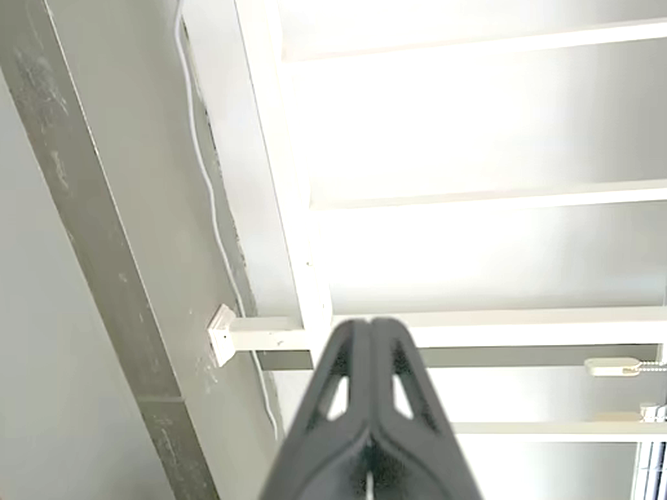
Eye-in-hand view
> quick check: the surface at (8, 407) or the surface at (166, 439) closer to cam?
The surface at (8, 407), by the look of it.
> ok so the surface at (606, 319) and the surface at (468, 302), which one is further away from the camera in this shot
Farther: the surface at (468, 302)
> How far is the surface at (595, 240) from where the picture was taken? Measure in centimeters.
It's 105.7 centimeters away.
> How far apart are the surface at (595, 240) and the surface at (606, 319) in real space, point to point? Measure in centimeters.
They're about 24.2 centimeters apart.
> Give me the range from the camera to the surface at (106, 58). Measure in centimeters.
I'd estimate 74.1 centimeters.
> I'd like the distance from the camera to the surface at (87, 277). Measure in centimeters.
It's 78.2 centimeters away.
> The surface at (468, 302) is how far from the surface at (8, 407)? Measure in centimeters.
Just about 77.9 centimeters.
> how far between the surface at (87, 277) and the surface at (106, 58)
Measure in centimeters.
Estimated: 25.8 centimeters.
